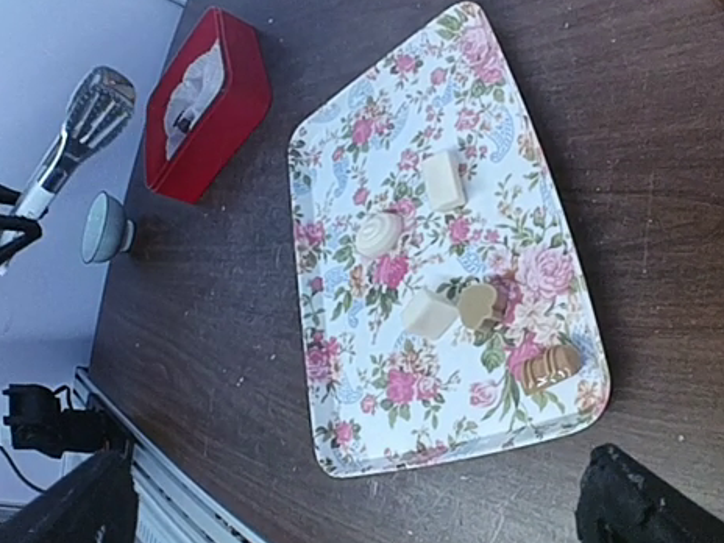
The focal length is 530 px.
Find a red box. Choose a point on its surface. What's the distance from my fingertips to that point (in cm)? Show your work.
Where the fingertips would meet: pixel (356, 487), depth ≈ 9.2 cm
Red box: pixel (181, 177), depth ≈ 58.6 cm
Ahead = object depth - fingertip depth = 58.6 - 9.2 = 49.4 cm
Right of the fingertips ≈ -19.2 cm
Down from the fingertips ≈ -8.6 cm
Total distance = sqrt(ahead^2 + right^2 + down^2) = sqrt(49.4^2 + (-19.2)^2 + (-8.6)^2) = 53.7 cm
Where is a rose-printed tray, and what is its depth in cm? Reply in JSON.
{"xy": [397, 401], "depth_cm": 32.4}
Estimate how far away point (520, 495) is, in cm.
24.6
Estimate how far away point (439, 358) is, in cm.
31.0
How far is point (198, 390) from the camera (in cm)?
50.5
